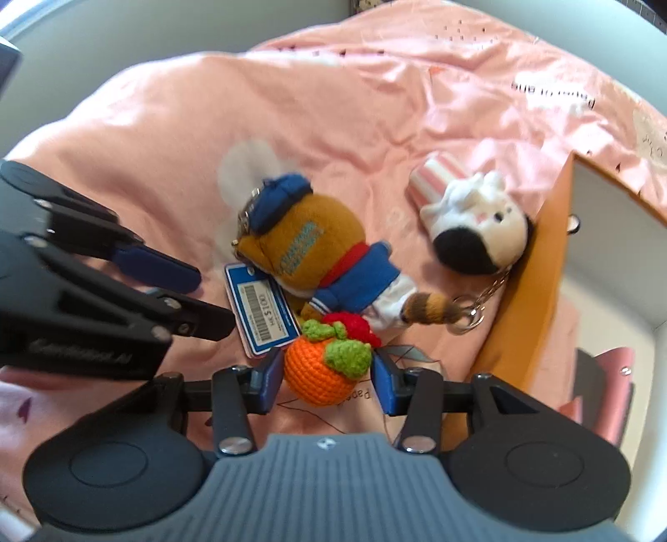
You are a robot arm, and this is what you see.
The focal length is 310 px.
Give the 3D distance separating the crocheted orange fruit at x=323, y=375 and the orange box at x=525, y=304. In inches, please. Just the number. 4.6
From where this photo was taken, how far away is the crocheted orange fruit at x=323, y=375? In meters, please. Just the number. 0.131
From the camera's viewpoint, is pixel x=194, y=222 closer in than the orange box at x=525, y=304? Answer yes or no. No
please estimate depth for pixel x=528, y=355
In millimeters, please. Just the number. 106
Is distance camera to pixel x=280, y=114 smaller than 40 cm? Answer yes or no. Yes
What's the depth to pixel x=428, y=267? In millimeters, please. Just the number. 230
